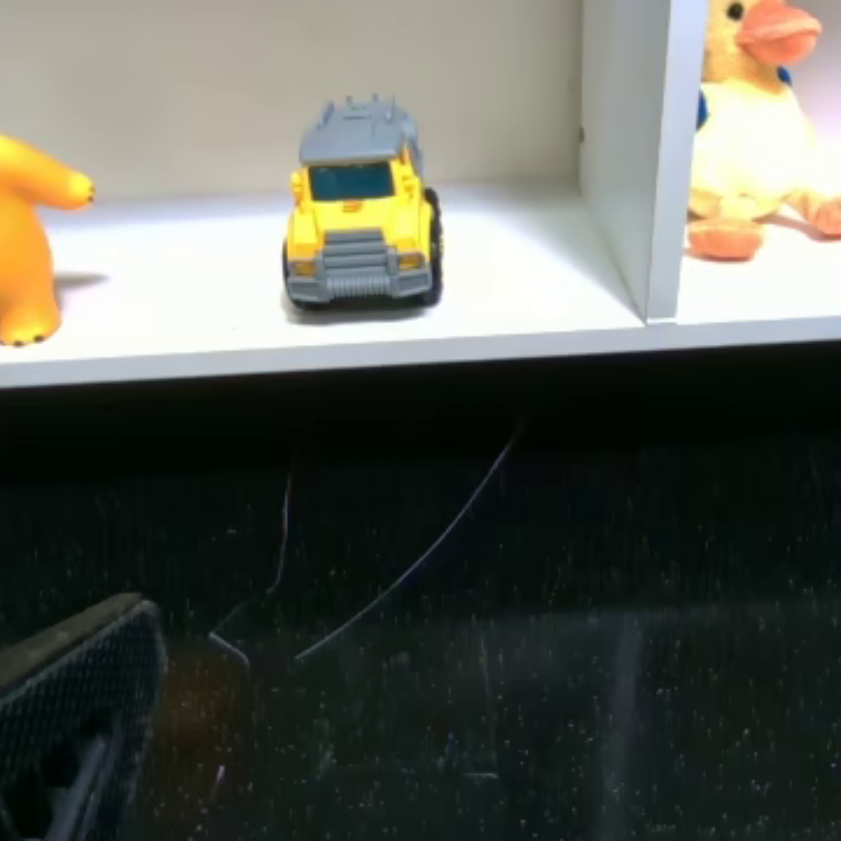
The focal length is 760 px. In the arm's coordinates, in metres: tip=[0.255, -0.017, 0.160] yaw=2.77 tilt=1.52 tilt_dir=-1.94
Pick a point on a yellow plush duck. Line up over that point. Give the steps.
Yellow plush duck: at (755, 176)
Going straight down, the gripper lands: below the image
Gap right in the image ≈ 0.112 m
Gap up in the image ≈ 0.312 m
Image right, in the arm's axes = (cos(yaw), sin(yaw)) = (cos(2.77), sin(2.77)) = (-0.932, 0.363)
Image up, in the arm's axes = (-sin(yaw), cos(yaw)) = (-0.363, -0.932)
Move = gap right × image right + gap up × image up = 0.112 × (-0.932, 0.363) + 0.312 × (-0.363, -0.932) = (-0.218, -0.250) m
New position = tip + move = (0.255, -0.017) + (-0.218, -0.250) = (0.037, -0.267) m
Distance to move = √((-0.218)² + (-0.250)²) = 0.332 m
Lined up before moving (within 0.02 m)? 0.332 ≥ 0.02, so no
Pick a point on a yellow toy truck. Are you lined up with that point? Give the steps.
Yellow toy truck: at (365, 218)
Going straight down, the gripper lands: below the image
Gap right in the image ≈ -0.056 m
Gap up in the image ≈ 0.216 m
Image right, in the arm's axes = (cos(yaw), sin(yaw)) = (cos(2.77), sin(2.77)) = (-0.932, 0.363)
Image up, in the arm's axes = (-sin(yaw), cos(yaw)) = (-0.363, -0.932)
Move = gap right × image right + gap up × image up = -0.056 × (-0.932, 0.363) + 0.216 × (-0.363, -0.932) = (-0.026, -0.222) m
New position = tip + move = (0.255, -0.017) + (-0.026, -0.222) = (0.229, -0.239) m
Distance to move = √((-0.026)² + (-0.222)²) = 0.224 m
Lined up (within 0.02 m)? 0.224 ≥ 0.02, so no
